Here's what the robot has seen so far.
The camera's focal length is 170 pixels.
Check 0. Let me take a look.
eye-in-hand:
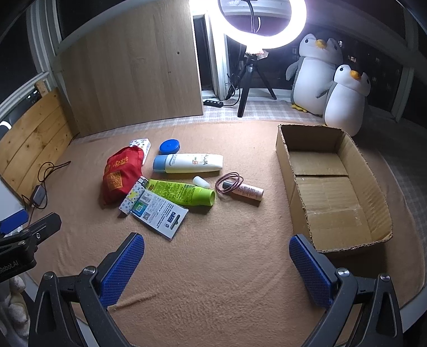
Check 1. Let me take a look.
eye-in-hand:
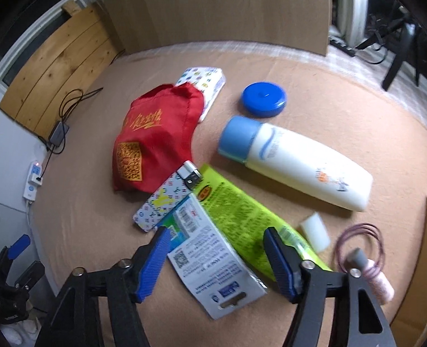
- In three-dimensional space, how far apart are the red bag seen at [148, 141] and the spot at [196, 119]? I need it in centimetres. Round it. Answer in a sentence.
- The straight-line distance between the red bag seen at [148, 141] and the spot at [196, 119] is 5 cm.
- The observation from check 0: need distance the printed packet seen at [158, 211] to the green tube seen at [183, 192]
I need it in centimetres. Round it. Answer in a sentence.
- The distance of the printed packet seen at [158, 211] from the green tube seen at [183, 192] is about 6 cm.
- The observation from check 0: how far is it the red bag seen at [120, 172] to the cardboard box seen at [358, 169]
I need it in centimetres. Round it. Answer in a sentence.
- Taking depth into account, the red bag seen at [120, 172] and the cardboard box seen at [358, 169] are 48 cm apart.
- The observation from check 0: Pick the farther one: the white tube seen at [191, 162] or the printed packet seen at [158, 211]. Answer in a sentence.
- Measured from the camera, the farther of the white tube seen at [191, 162] and the printed packet seen at [158, 211] is the white tube.
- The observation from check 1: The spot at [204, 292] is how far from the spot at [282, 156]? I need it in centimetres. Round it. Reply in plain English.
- Straight-line distance, the spot at [282, 156] to the spot at [204, 292]: 13 cm.
